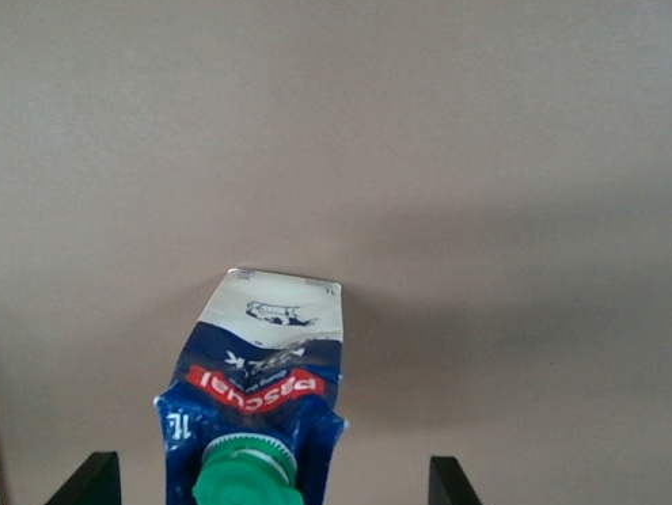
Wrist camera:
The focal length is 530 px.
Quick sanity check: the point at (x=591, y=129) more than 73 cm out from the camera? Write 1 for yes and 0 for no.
0

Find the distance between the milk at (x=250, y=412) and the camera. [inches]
Estimated at 6.9 in.

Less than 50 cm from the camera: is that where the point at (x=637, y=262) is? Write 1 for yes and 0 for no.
1

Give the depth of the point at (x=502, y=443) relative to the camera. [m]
0.371 m.

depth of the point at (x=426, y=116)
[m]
Around 0.330 m.

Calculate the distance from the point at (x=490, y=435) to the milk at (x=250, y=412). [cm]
It's about 25.0 cm.

